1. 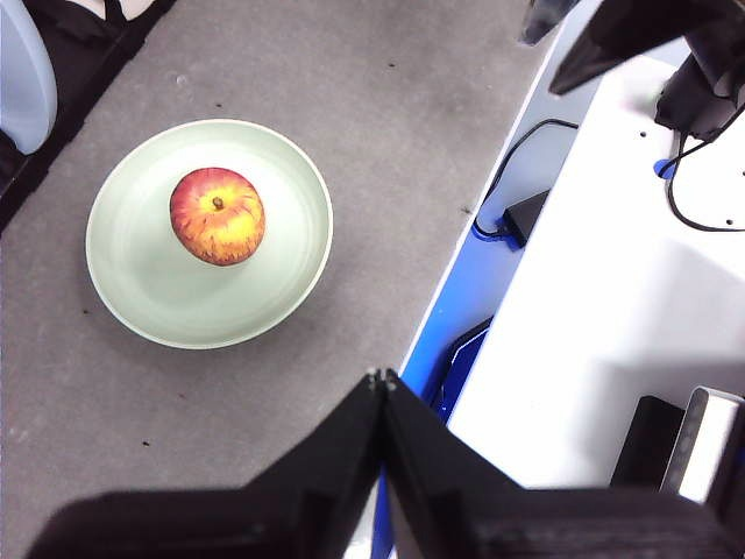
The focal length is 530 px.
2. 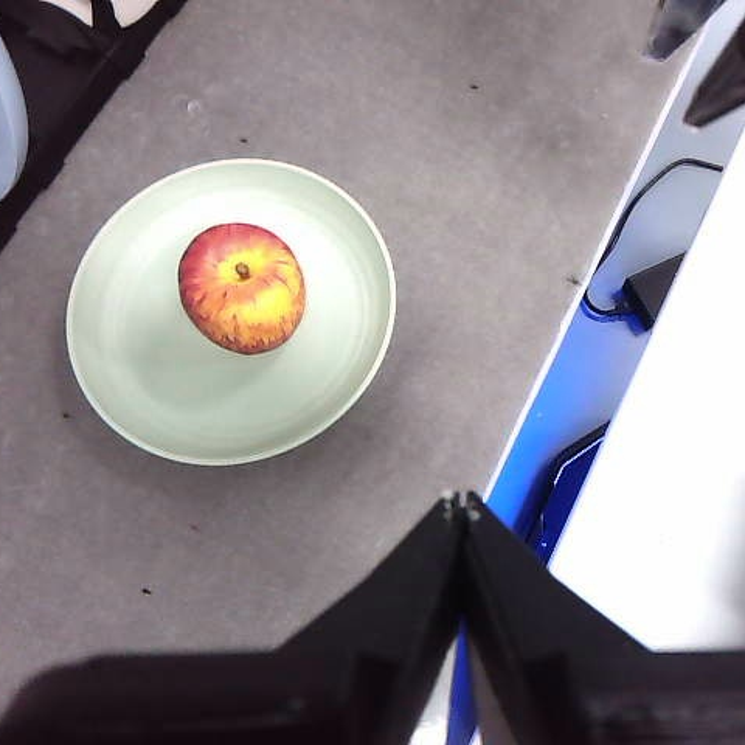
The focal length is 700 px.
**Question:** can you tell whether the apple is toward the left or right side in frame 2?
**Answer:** Left.

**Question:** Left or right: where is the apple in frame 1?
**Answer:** Left.

